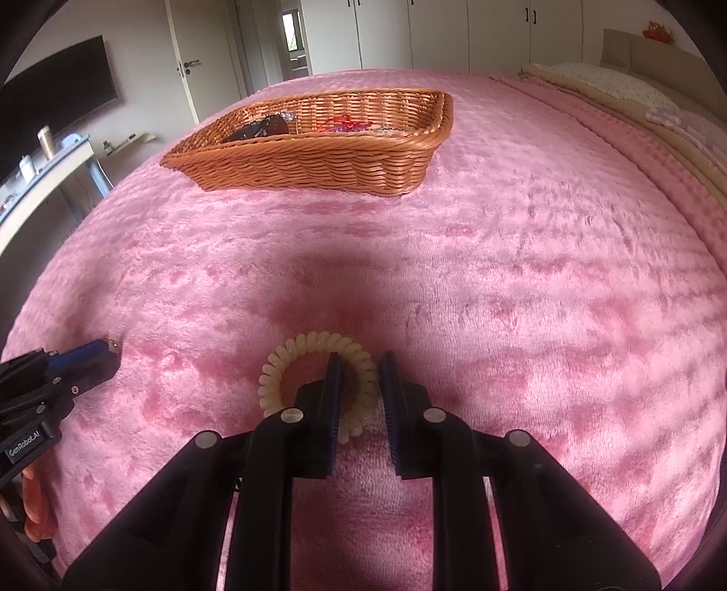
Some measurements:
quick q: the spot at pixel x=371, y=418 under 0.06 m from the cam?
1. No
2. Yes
1.
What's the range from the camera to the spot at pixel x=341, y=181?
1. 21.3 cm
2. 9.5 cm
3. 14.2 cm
1.
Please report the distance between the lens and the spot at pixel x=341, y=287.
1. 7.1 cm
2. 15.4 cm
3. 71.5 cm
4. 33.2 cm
2.
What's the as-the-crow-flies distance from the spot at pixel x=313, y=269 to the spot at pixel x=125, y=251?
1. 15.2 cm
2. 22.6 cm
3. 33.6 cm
2.
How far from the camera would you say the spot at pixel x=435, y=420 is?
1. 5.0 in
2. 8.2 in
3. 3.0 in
3.
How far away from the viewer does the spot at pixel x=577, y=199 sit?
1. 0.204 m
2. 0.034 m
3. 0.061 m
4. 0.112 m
1.
